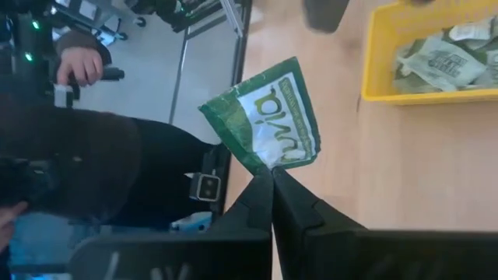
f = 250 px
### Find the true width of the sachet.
4 centimetres.

